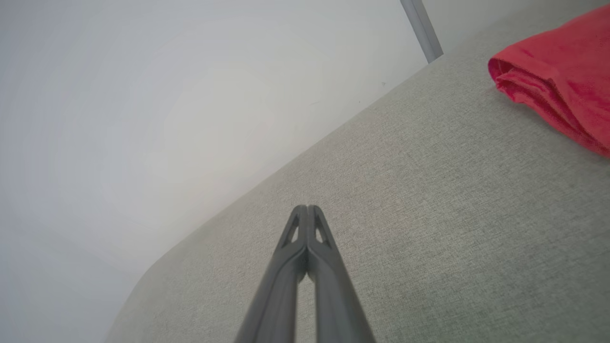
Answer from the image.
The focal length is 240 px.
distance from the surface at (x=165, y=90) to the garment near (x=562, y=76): 60.1 centimetres
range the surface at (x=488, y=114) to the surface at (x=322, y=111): 38.1 centimetres
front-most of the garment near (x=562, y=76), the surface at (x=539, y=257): the surface at (x=539, y=257)
